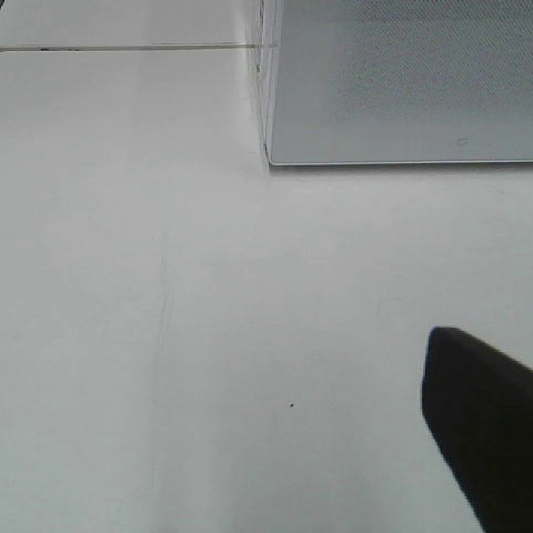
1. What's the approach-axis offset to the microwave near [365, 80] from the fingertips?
Approx. 14.8 in.
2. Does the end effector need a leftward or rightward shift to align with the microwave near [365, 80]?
My answer: right.
